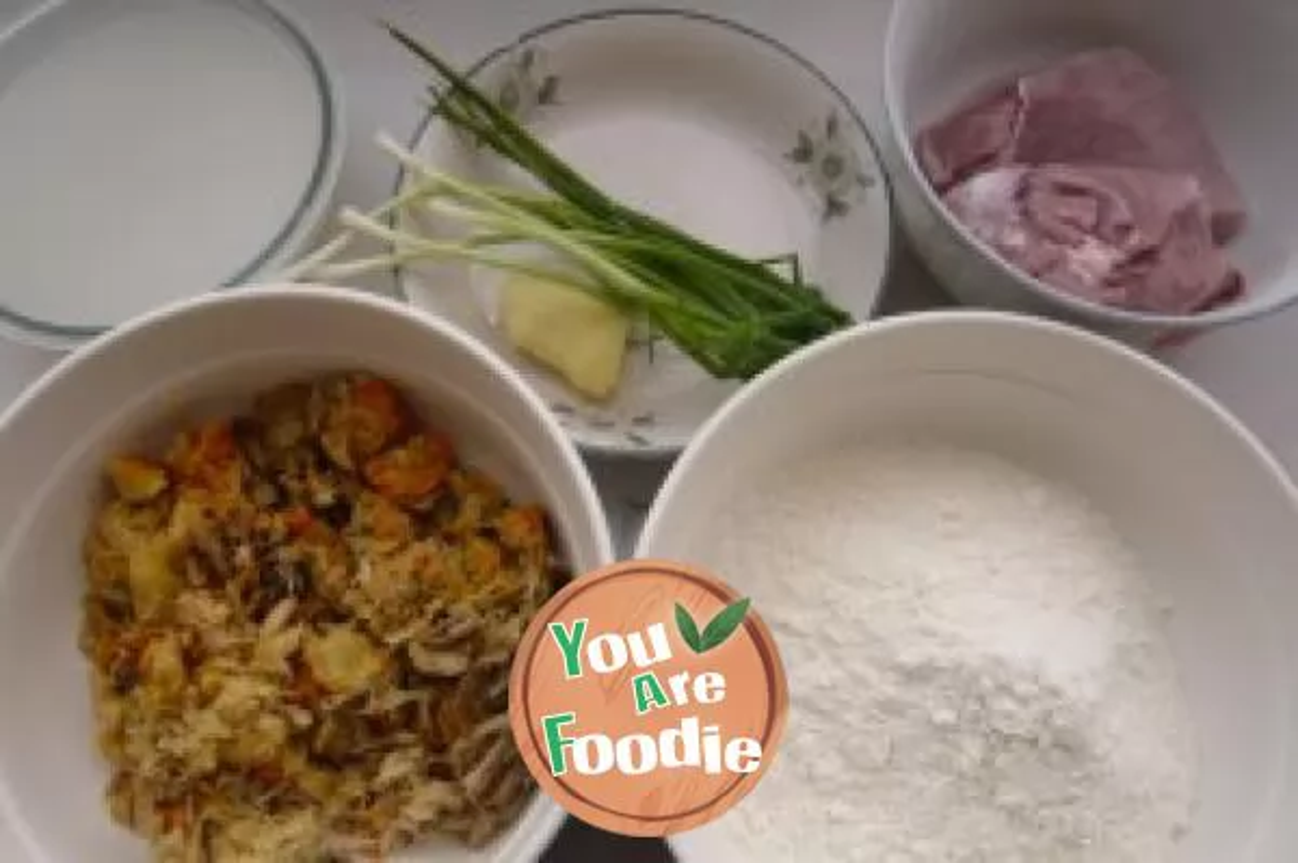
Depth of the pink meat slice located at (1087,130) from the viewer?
70 cm.
